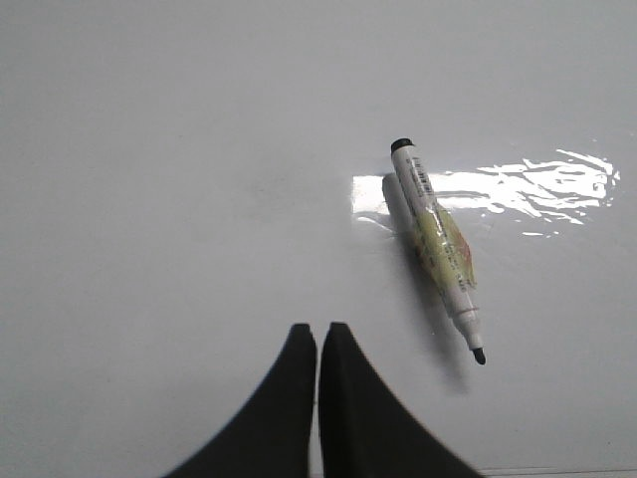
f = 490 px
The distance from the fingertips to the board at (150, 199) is 216 millimetres.
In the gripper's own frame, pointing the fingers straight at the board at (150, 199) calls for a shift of 100 millimetres left and 23 millimetres down.
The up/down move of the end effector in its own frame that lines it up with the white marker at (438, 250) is 36 millimetres down.
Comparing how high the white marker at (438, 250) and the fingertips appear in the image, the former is higher.
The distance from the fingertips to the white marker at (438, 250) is 160 millimetres.
